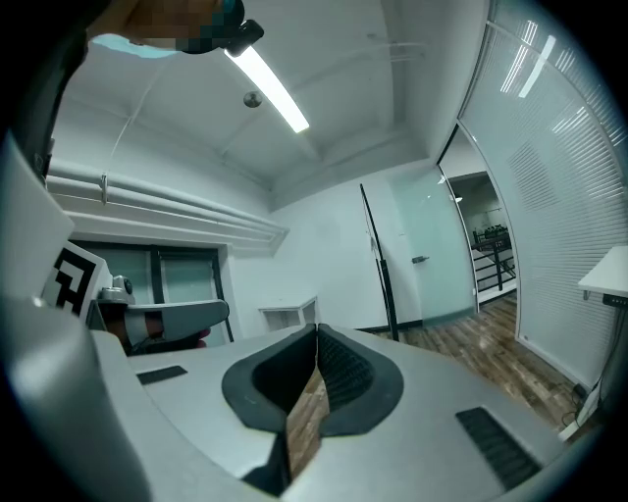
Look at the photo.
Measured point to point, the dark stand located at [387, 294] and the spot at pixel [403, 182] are 2.0m apart.
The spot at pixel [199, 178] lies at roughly 1.7m from the camera.
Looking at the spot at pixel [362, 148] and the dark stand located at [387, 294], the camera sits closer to the dark stand located at [387, 294].
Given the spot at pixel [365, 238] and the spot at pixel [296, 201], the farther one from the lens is the spot at pixel [296, 201].
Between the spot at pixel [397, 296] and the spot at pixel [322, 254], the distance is 1.4m.
